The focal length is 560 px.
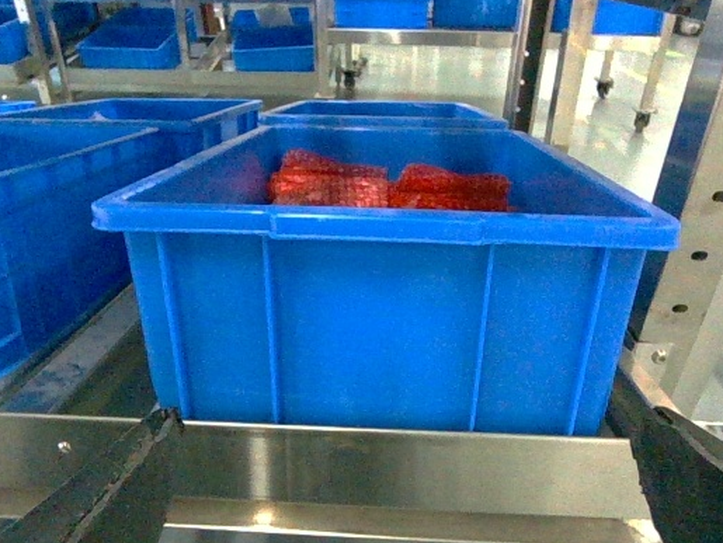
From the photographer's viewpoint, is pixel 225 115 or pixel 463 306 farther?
pixel 225 115

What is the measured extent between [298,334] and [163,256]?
0.097 metres

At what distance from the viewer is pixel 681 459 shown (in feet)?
0.286

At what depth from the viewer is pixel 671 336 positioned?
485 millimetres

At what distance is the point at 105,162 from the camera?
63.2 cm

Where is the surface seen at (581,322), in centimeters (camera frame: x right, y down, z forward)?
(13.7, 3.2, 35.3)

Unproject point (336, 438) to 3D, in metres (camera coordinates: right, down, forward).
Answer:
(-0.017, 0.112, 0.374)

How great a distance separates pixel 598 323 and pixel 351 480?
0.196 meters

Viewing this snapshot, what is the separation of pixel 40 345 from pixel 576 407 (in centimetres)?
45.0

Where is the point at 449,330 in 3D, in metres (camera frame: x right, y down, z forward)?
(0.056, 0.038, 0.358)

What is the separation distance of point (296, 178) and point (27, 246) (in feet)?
1.082

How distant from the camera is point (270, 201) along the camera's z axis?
71.5cm

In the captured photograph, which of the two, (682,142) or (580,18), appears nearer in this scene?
(682,142)

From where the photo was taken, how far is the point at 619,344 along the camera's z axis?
36.3cm

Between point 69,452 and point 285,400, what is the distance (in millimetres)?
160

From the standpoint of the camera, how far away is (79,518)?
6.9 cm

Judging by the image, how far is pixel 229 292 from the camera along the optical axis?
0.358 meters

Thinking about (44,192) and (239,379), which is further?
(44,192)

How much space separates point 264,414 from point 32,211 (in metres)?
0.283

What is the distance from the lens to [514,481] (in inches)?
15.15

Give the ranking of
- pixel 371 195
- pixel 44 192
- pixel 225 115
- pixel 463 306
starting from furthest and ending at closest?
pixel 225 115 → pixel 371 195 → pixel 44 192 → pixel 463 306

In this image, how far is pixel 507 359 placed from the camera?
0.365 m

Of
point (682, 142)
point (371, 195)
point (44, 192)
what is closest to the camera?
point (682, 142)
